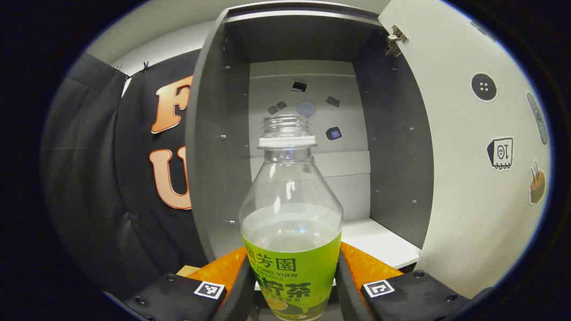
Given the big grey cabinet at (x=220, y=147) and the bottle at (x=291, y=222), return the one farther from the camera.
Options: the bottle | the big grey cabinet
the big grey cabinet
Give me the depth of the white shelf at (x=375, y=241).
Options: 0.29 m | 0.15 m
0.29 m
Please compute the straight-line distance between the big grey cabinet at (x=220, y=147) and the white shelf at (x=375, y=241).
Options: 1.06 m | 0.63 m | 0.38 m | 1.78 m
0.38 m
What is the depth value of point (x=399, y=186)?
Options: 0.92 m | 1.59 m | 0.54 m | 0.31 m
0.31 m
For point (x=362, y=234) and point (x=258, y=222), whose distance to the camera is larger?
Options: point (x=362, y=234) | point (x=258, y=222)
point (x=362, y=234)
